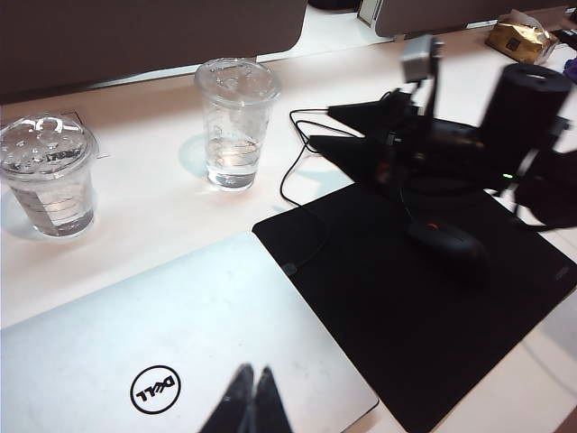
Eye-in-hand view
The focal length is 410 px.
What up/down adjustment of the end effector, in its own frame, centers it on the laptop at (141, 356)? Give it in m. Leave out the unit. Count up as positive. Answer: -0.203
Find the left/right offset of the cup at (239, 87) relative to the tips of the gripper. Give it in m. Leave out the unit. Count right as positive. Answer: -0.058
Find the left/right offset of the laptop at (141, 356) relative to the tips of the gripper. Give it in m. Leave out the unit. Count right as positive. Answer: -0.129
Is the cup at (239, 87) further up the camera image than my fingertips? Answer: yes
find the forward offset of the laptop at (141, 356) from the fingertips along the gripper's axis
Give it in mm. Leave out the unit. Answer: 191
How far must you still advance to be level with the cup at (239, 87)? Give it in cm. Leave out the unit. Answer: 40.1
